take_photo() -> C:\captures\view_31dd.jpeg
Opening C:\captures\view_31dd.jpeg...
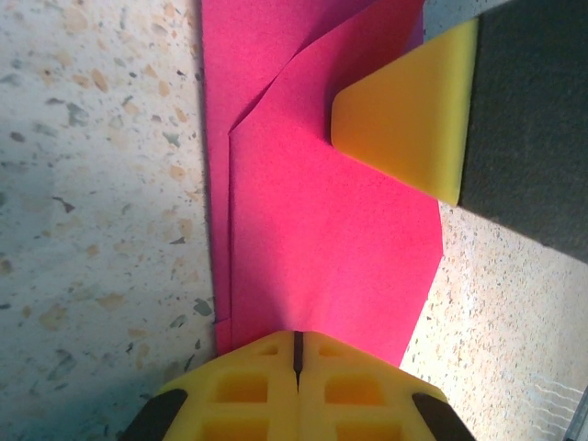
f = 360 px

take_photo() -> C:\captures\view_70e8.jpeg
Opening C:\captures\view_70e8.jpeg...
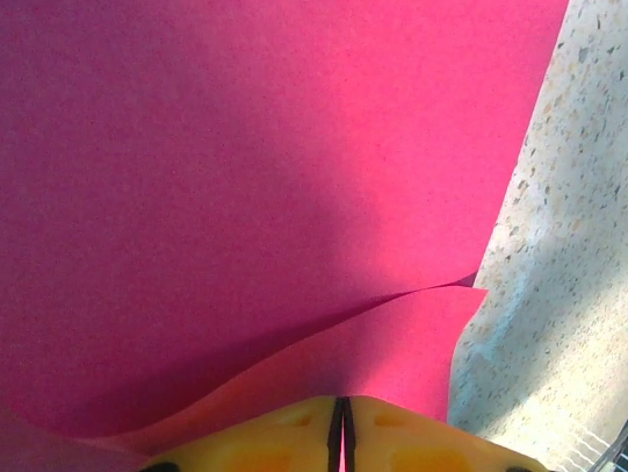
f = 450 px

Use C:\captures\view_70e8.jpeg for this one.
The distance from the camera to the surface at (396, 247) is 8.4cm.
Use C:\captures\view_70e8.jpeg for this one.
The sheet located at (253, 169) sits 5.8cm from the camera.
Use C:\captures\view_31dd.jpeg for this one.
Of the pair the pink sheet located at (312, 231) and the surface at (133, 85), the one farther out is the pink sheet located at (312, 231).
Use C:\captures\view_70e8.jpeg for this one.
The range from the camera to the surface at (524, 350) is 15.6cm.
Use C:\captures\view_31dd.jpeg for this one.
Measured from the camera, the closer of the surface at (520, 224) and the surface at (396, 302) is the surface at (520, 224).
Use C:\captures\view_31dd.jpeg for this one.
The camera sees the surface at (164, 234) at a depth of 7.2cm.
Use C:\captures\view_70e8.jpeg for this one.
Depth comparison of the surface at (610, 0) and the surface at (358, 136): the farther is the surface at (610, 0).
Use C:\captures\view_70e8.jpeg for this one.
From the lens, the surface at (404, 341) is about 9.9cm away.
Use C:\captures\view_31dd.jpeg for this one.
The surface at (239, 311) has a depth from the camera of 8.4cm.
